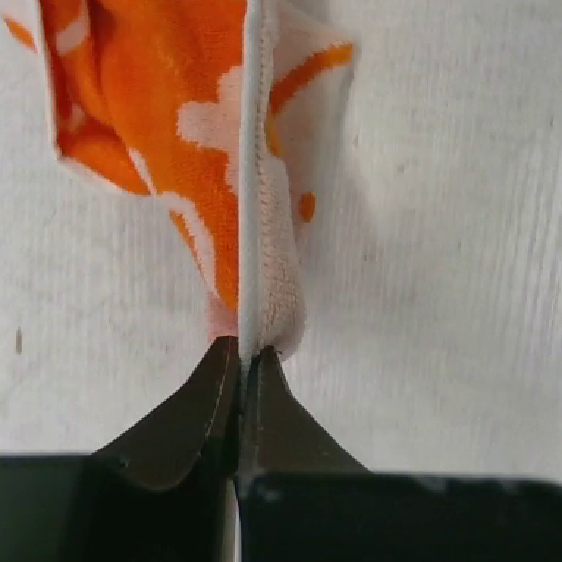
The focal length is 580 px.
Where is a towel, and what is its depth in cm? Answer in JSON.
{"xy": [195, 87], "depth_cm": 19.6}
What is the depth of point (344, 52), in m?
0.217
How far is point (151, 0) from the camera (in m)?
0.207
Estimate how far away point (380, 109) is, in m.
0.218
